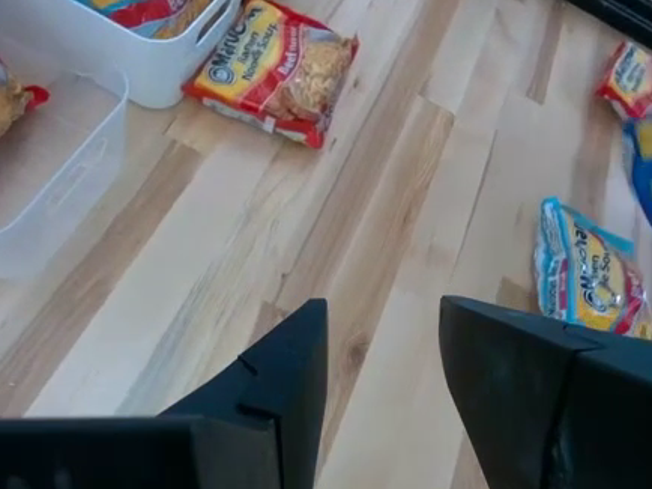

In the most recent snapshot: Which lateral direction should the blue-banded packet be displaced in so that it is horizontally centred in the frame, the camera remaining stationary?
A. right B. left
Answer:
B
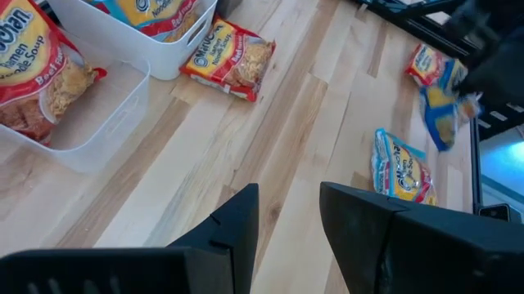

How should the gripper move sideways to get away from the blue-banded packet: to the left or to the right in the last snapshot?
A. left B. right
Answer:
A
